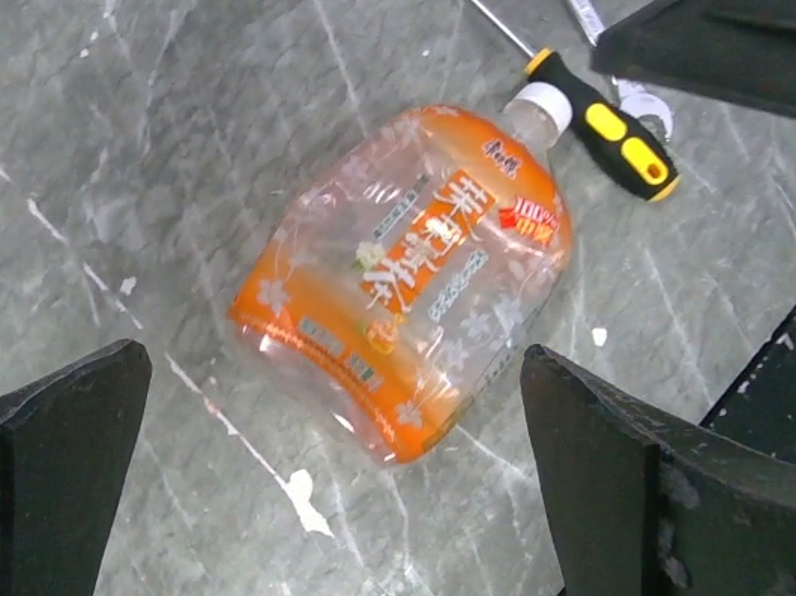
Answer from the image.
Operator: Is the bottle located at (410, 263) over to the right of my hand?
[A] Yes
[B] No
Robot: A
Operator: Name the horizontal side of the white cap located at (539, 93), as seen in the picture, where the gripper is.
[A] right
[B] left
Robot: B
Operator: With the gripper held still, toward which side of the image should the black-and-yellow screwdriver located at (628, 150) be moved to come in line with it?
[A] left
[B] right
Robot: A
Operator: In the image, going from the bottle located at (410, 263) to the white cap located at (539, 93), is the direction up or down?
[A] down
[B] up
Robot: B
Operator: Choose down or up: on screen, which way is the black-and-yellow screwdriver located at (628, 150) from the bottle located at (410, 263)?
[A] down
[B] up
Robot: B
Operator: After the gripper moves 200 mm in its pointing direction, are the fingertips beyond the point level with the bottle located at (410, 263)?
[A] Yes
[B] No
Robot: A
